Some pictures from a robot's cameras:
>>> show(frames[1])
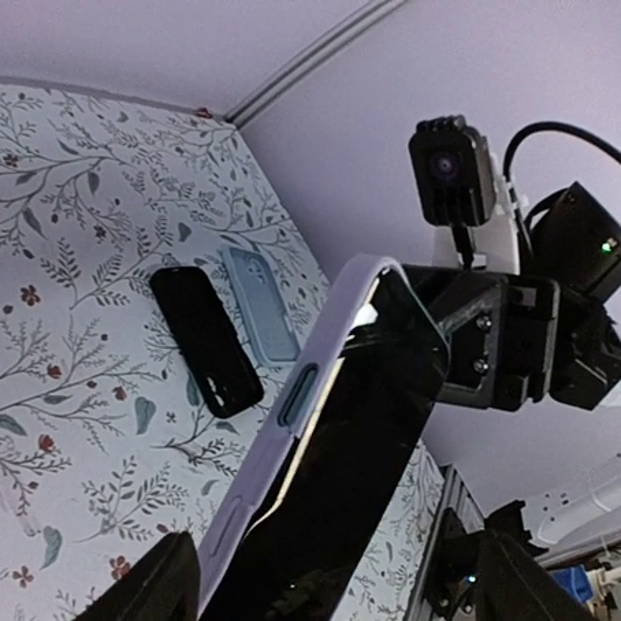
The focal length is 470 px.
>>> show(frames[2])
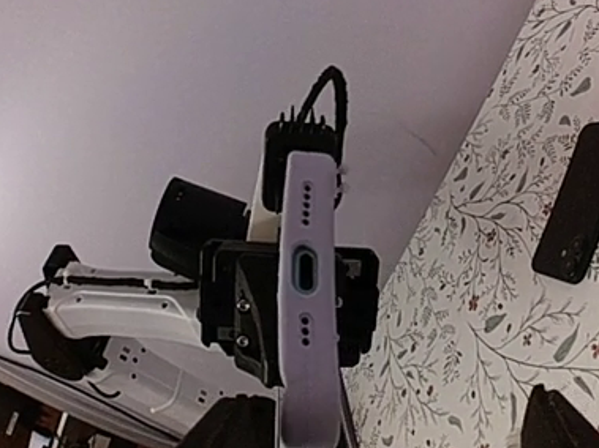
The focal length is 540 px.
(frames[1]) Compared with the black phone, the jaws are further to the right in the image.
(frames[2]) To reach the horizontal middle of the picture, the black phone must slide left.
